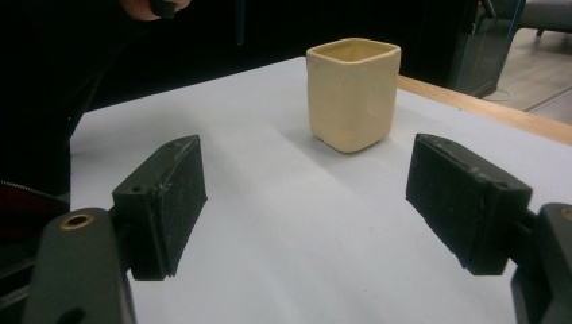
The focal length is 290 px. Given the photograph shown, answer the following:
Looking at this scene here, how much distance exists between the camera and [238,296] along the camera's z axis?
8.33 inches

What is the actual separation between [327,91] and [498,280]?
22.2 cm

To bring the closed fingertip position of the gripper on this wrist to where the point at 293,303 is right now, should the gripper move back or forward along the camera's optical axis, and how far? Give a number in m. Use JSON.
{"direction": "forward", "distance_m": 0.090}

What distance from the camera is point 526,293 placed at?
0.212 feet

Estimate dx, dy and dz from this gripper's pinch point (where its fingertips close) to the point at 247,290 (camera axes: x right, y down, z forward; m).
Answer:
(-0.037, 0.088, 0.102)

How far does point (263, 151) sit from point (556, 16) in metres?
3.458

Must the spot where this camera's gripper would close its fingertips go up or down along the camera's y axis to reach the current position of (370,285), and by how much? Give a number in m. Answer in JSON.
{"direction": "down", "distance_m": 0.082}

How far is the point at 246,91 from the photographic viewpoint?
0.553 meters

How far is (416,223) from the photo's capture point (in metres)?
0.252

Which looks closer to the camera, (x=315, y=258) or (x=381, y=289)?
(x=381, y=289)

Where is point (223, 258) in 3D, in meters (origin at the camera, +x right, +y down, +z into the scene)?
(-0.051, 0.079, 0.240)

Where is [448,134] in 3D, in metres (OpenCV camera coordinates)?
(0.206, -0.035, 0.369)

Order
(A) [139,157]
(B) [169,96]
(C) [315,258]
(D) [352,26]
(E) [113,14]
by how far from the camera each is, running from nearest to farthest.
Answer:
(C) [315,258] → (E) [113,14] → (A) [139,157] → (B) [169,96] → (D) [352,26]

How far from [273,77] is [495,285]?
50.8 cm

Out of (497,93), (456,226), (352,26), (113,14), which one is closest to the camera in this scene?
(456,226)

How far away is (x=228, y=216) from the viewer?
11.04 inches

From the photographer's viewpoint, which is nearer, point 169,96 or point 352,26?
point 169,96

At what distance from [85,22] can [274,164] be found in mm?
266

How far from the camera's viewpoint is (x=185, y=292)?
0.218m

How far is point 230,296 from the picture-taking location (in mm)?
212

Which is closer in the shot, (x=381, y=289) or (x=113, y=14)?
(x=381, y=289)

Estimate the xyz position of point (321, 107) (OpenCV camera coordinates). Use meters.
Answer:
(0.042, -0.062, 0.337)

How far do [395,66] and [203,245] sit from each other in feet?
0.858

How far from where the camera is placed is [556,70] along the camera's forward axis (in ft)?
7.370

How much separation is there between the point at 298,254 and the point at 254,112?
28.6cm

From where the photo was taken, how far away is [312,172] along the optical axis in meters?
0.326

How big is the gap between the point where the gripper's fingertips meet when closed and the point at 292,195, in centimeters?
18.8
